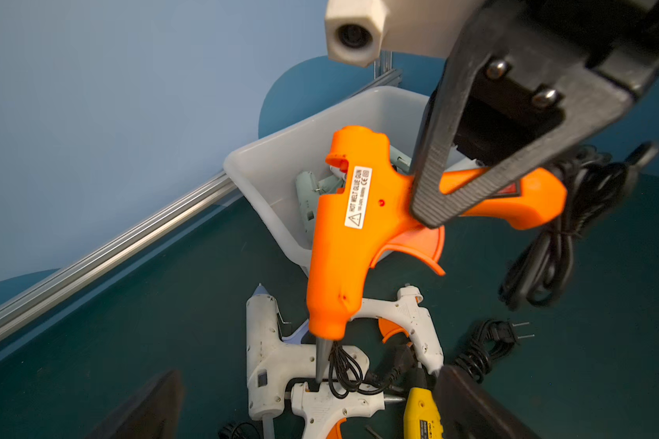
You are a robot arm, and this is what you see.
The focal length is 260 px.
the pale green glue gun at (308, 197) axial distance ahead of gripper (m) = 0.348
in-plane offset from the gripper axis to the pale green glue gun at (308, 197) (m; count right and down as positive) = [-0.006, 0.086]
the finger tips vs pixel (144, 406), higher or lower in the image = higher
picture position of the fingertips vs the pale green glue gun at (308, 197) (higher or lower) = lower
